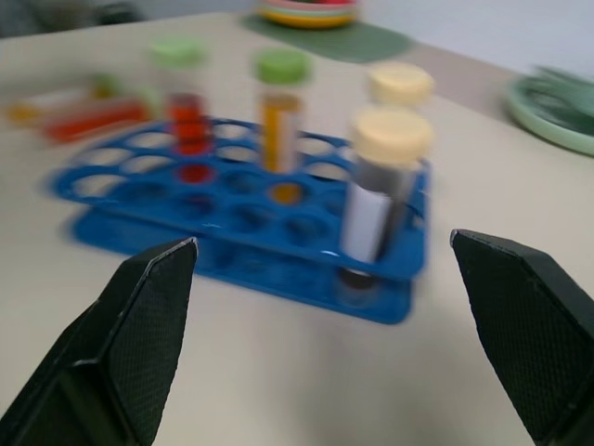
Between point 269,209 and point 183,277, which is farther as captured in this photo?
point 269,209

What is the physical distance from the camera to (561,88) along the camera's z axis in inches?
16.39

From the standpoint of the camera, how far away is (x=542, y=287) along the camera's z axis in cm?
6.7

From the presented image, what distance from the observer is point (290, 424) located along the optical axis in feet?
0.58

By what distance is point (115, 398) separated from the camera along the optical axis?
0.06m

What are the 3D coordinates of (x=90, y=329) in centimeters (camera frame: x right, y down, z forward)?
(-3.3, 1.7, 6.0)

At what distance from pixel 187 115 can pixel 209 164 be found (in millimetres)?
37

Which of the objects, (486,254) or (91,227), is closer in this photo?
(486,254)

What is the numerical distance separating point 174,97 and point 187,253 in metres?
0.18

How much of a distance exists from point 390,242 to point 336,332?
65 millimetres

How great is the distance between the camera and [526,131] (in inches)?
16.93

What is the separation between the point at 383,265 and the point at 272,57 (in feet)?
0.46

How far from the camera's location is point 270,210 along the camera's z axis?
23.1 centimetres

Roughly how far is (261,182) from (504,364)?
0.20 metres

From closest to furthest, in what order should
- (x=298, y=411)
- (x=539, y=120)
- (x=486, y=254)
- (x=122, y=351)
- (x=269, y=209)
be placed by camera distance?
(x=122, y=351) → (x=486, y=254) → (x=298, y=411) → (x=269, y=209) → (x=539, y=120)

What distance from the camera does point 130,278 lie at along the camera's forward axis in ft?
0.23

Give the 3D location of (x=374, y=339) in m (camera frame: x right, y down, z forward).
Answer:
(0.048, 0.067, 0.213)

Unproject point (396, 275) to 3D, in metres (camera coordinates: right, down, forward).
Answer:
(0.056, 0.028, 0.197)

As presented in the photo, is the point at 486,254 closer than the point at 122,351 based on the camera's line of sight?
No

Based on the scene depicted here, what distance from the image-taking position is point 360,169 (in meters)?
0.17

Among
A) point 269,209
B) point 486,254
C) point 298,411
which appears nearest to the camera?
point 486,254

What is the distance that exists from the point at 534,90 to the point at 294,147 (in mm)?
392

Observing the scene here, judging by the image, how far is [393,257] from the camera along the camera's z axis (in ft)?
0.68
